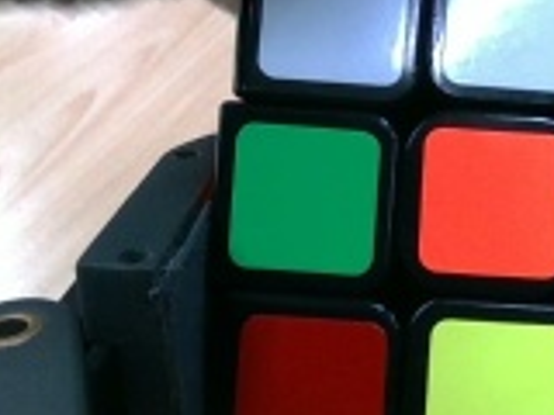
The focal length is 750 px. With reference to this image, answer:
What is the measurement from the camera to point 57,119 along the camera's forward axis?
31.1 centimetres

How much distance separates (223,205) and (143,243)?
0.036 ft

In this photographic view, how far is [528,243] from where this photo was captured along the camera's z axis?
8.0cm

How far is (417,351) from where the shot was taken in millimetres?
82

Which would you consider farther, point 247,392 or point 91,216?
point 91,216

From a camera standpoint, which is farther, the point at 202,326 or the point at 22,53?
the point at 22,53

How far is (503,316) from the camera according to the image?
0.08 meters

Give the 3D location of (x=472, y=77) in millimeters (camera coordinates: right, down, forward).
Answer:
(22, -14, 81)

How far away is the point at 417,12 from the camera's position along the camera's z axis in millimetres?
81

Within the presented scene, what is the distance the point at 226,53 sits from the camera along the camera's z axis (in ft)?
1.07

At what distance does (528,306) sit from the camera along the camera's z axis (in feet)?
0.26

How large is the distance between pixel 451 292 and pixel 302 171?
21 mm

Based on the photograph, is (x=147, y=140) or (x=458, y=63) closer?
(x=458, y=63)

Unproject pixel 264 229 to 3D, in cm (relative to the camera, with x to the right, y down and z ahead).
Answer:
(-0.1, 0.2, 8.5)

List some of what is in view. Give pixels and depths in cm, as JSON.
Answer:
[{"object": "puzzle cube", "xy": [496, 216], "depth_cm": 8.0}]

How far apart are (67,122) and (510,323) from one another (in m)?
0.26

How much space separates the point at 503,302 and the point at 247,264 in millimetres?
29

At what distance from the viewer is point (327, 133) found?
8.4 cm
